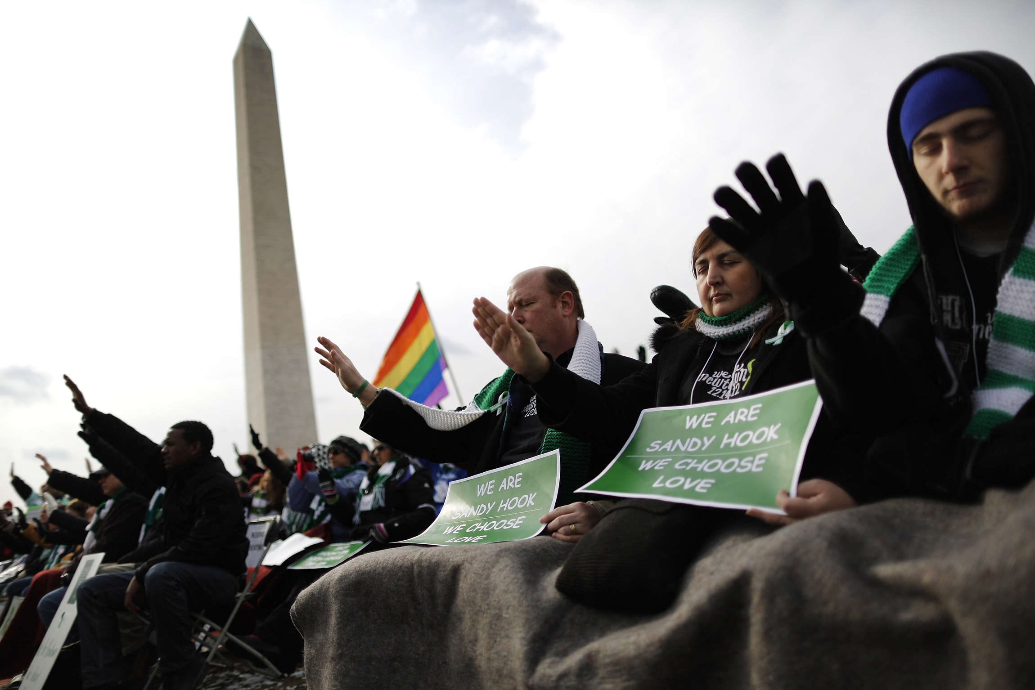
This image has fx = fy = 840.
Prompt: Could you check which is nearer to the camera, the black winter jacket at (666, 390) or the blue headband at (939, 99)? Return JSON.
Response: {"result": "blue headband"}

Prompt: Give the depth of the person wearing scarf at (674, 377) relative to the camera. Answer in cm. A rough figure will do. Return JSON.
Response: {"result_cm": 171}

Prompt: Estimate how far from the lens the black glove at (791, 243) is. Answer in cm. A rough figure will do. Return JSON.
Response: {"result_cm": 113}

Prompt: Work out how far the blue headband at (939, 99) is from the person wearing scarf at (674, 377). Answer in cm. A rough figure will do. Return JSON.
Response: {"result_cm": 70}

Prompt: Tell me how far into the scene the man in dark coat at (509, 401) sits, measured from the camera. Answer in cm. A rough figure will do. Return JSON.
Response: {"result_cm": 218}

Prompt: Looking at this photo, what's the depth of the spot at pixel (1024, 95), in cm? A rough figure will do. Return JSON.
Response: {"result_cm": 123}

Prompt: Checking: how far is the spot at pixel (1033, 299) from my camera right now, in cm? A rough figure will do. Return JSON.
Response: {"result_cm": 120}

